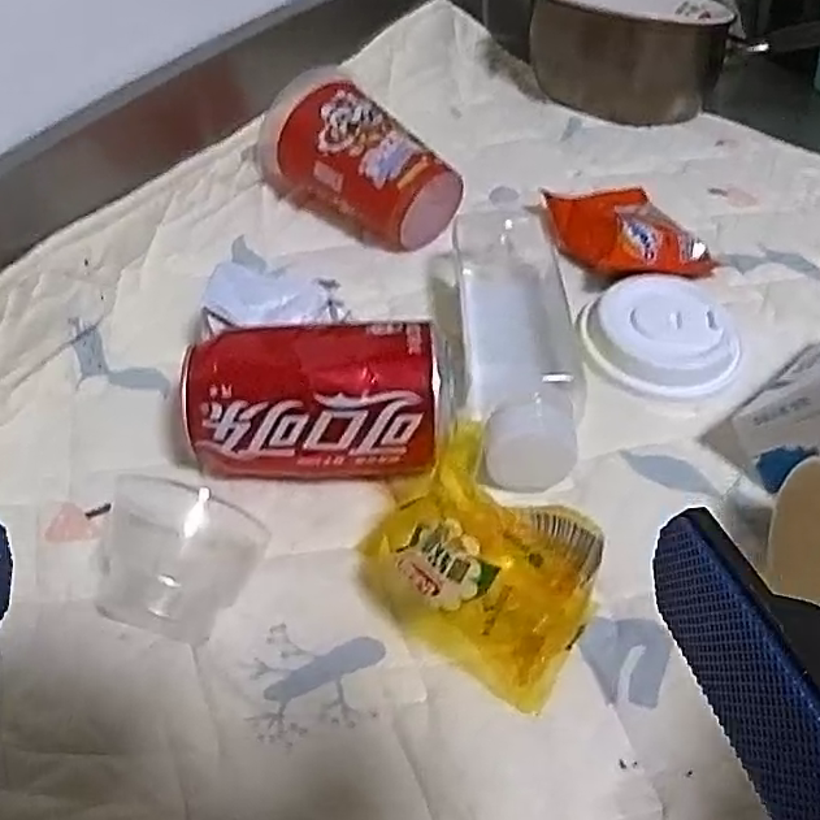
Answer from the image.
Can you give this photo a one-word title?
Clutter
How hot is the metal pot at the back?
I can't tell from the photo.
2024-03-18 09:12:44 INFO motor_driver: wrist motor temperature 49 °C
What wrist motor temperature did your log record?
The log recorded a wrist motor temperature of 49 °C.
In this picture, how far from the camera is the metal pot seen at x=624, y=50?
about 57.8 centimeters
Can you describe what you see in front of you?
Several empty-looking containers and wrappers are scattered over a pale quilted cloth with a printed pattern. Among them are a red drink can, a red cup, a clear bottle, a white lid and a yellow wrapper. A metal pot stands at the back.
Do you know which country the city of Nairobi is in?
Nairobi is in Kenya.
